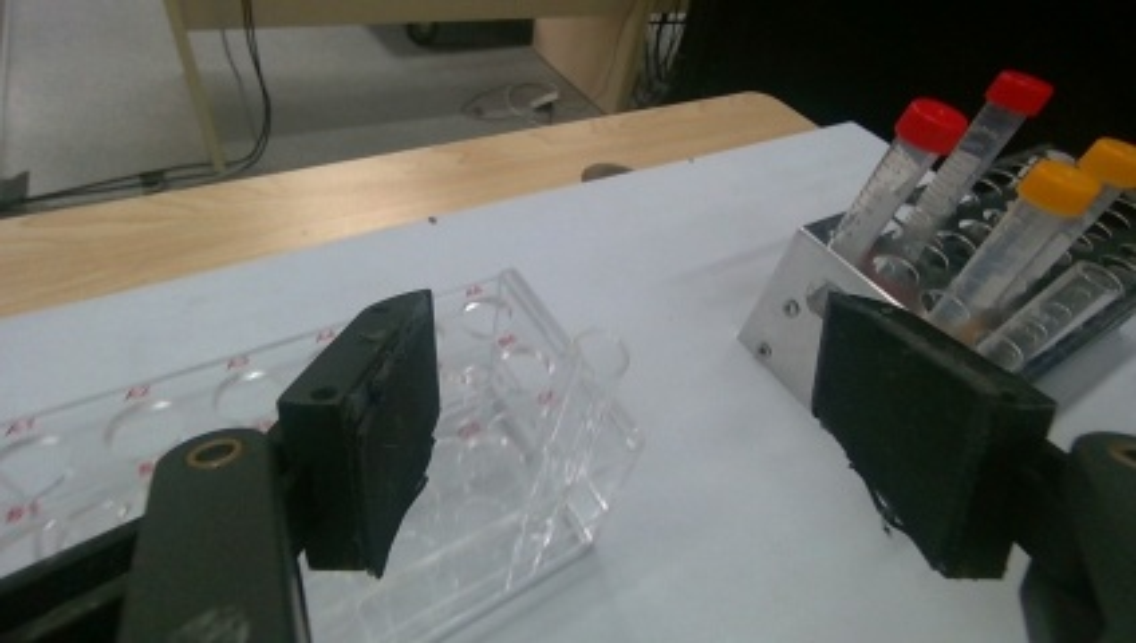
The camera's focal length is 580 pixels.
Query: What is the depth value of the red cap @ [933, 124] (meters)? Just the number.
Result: 0.206
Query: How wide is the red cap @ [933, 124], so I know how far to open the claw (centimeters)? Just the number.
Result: 2.1
